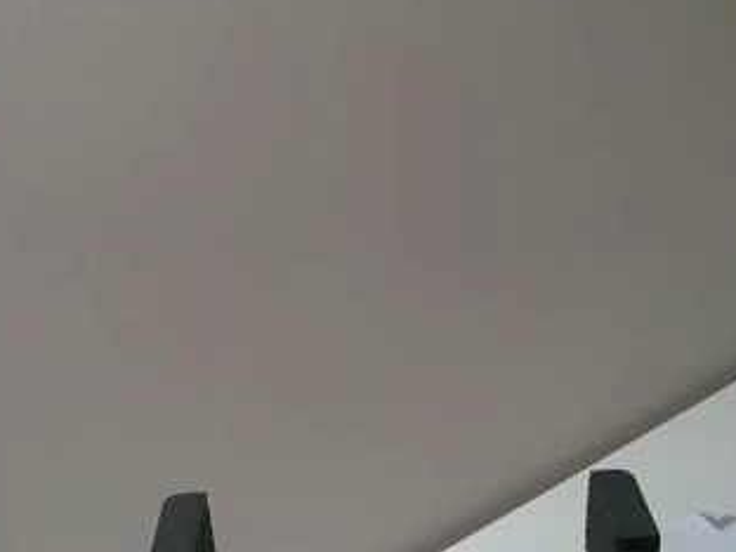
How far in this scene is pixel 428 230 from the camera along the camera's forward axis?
427 millimetres

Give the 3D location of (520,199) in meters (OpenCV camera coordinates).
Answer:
(0.073, -0.037, 0.445)

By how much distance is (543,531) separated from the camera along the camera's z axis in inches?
17.44

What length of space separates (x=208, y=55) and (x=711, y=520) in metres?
0.296

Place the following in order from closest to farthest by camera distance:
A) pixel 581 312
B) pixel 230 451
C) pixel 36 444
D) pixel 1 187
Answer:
pixel 1 187
pixel 36 444
pixel 230 451
pixel 581 312

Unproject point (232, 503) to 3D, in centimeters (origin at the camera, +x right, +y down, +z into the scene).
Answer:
(-5.9, 9.8, 40.9)

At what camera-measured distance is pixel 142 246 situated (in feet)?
1.218

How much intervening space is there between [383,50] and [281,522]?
21.3 centimetres

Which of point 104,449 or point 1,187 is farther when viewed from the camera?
point 104,449

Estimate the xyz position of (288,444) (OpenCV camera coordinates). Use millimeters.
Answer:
(-35, 74, 417)

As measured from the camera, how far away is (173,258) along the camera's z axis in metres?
0.378

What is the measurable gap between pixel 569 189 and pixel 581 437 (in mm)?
130

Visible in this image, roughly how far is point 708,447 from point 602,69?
0.637ft

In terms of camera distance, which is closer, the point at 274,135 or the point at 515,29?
the point at 274,135

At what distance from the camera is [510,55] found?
0.428 m

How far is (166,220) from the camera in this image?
0.373 meters

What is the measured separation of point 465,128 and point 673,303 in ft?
0.532

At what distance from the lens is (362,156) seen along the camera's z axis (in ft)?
1.330

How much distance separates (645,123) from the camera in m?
0.469

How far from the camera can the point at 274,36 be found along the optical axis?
378mm

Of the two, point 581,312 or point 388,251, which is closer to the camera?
point 388,251

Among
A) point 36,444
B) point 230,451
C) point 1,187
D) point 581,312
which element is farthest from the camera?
point 581,312

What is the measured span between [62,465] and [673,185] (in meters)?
0.326
